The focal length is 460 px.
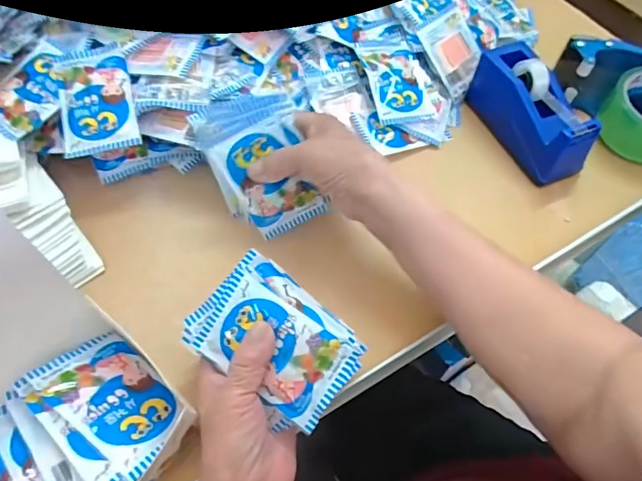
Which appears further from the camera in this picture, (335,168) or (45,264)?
(335,168)

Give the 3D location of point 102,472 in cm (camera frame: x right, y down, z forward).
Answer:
(-13.5, 14.4, 28.9)

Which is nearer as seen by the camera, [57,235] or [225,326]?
[225,326]

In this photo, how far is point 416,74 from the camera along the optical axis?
52.2 centimetres

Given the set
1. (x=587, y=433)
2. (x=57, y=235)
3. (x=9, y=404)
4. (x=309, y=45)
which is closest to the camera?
(x=587, y=433)

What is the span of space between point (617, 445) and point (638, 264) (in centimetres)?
91.5

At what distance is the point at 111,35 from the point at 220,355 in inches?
13.35

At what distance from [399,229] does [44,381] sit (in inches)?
10.64

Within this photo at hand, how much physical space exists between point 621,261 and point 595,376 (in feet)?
2.89

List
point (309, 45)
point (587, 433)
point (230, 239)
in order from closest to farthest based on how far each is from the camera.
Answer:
point (587, 433), point (230, 239), point (309, 45)

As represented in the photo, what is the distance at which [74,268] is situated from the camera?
410 mm

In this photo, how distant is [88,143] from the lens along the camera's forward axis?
0.43m

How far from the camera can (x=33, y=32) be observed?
1.580ft

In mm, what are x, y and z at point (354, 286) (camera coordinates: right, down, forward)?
(35, 47, 461)

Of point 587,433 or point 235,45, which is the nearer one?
point 587,433

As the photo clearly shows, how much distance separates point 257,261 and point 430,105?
11.46 inches

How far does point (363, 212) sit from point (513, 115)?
0.772 feet

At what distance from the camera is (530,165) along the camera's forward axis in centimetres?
47.7

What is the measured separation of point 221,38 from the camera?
0.47 m

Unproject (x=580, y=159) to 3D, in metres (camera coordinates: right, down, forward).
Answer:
(0.271, -0.084, 0.465)

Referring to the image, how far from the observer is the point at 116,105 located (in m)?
0.43

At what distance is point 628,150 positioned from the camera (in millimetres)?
513

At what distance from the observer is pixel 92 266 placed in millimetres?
423
